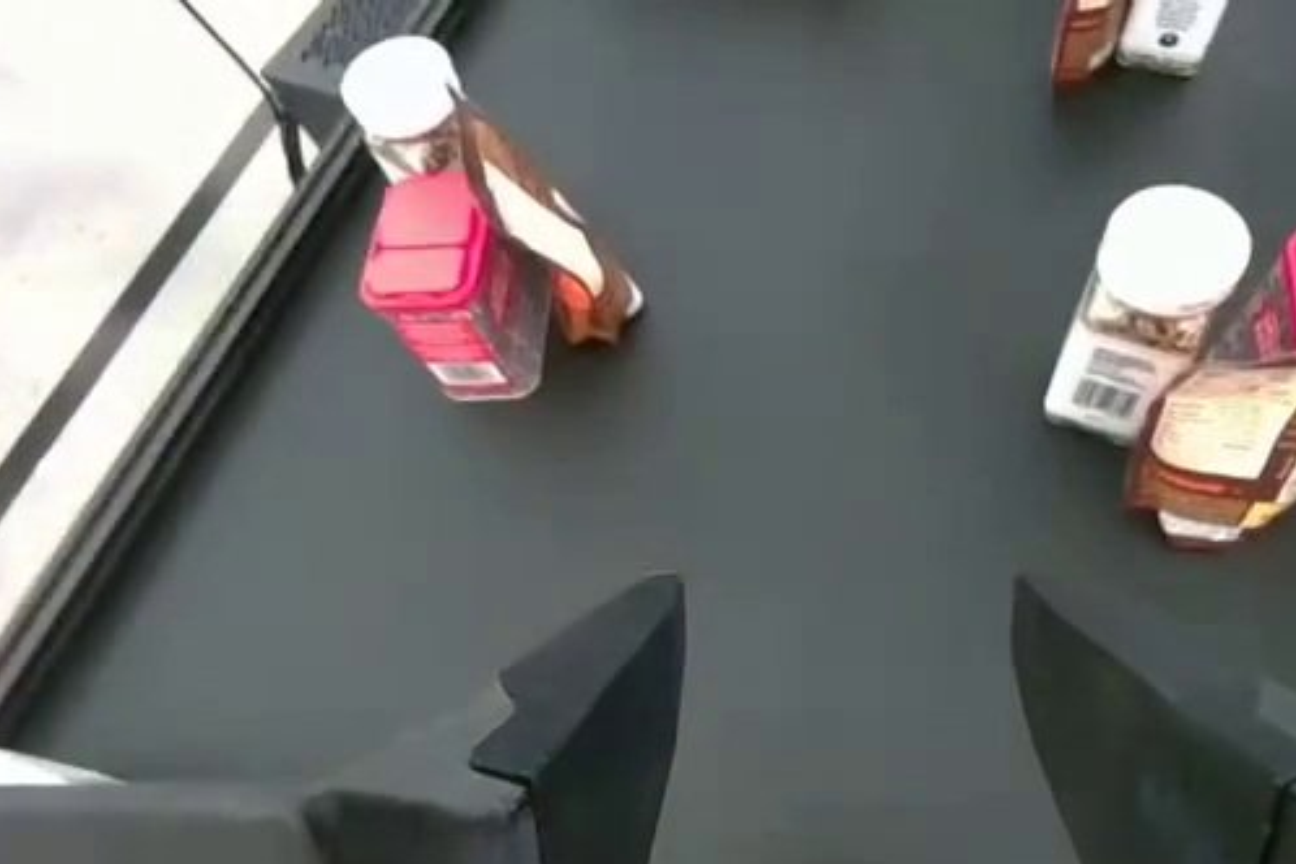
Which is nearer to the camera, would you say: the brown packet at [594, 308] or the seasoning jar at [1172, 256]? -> The seasoning jar
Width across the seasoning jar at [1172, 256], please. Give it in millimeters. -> 41 mm
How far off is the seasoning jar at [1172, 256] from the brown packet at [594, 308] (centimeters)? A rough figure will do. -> 23 cm
